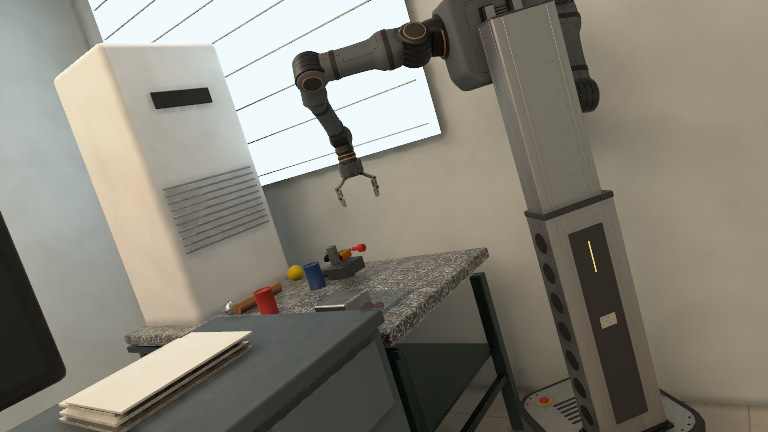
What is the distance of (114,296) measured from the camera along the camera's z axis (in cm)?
317.5

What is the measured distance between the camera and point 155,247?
6.633 feet

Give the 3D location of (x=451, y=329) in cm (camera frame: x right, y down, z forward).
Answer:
(31.8, 53.5, 232.2)

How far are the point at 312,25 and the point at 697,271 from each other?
1.810 metres

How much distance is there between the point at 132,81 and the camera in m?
1.927

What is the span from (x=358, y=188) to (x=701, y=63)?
144.4 cm

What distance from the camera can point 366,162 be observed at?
2.318 metres

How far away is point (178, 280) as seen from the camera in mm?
1997

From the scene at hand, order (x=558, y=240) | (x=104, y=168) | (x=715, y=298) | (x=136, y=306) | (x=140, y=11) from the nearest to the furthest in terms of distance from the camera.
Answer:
(x=558, y=240) < (x=715, y=298) < (x=104, y=168) < (x=140, y=11) < (x=136, y=306)

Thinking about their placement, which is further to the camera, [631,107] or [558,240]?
[631,107]

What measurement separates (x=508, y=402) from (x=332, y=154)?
132.4cm

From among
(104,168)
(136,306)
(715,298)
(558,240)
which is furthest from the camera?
(136,306)

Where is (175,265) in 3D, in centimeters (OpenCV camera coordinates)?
(-83.8, 19.9, 197.9)

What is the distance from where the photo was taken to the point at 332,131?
5.164ft

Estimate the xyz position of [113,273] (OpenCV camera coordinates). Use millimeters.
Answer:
(-1753, 373, 3191)

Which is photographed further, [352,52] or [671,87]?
[671,87]

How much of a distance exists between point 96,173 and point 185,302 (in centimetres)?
69.0

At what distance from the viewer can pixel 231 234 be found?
85.57 inches

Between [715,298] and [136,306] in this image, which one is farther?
[136,306]

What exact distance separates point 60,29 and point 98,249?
1.434 m

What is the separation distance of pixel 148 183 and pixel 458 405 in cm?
163.3

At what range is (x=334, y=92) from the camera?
2.234 m

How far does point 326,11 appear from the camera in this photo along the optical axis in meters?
2.135
